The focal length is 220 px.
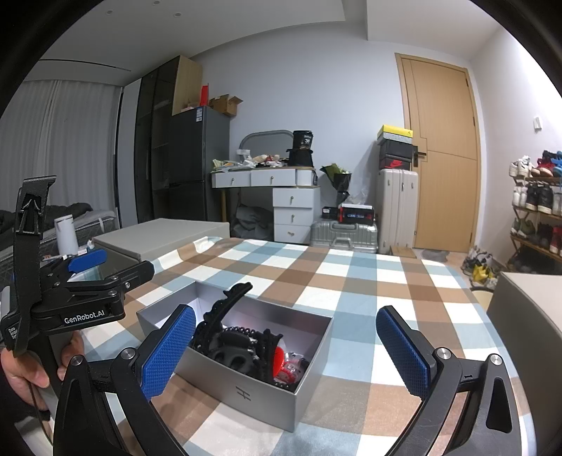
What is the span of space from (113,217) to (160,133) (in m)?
1.231

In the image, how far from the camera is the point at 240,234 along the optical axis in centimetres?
200.1

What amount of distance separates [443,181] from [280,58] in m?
2.178

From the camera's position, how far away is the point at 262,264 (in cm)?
48.5

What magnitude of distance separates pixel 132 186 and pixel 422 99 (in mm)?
3546

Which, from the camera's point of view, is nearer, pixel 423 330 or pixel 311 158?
pixel 423 330

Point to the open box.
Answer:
[260,379]

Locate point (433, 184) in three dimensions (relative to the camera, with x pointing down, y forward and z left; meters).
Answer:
(-0.587, 1.718, -1.446)

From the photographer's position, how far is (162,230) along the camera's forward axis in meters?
0.623

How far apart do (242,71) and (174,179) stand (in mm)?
1513

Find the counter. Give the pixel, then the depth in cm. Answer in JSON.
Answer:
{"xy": [351, 281], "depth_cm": 39.9}

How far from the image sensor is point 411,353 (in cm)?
6.8

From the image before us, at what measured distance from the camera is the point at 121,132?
2.080 m

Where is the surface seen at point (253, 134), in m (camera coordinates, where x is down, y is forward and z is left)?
(-1.148, 2.039, 0.355)

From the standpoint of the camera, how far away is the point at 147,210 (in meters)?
2.313

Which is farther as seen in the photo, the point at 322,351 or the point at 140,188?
the point at 140,188

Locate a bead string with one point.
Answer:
[239,330]

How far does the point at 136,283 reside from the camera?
14.3 cm

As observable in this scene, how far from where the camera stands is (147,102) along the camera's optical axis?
6.192 feet

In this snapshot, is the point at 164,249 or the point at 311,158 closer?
the point at 164,249
